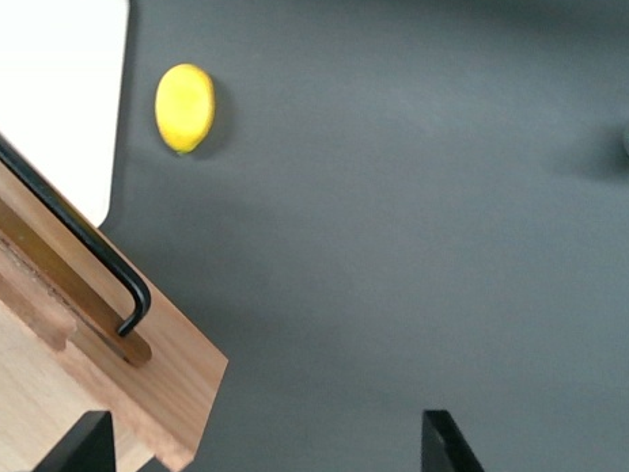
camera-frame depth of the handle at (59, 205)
The camera is 0.201 m from the handle at (59, 205).
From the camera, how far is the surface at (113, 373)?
0.191 m from the camera.
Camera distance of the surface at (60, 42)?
About 0.526 m from the camera.
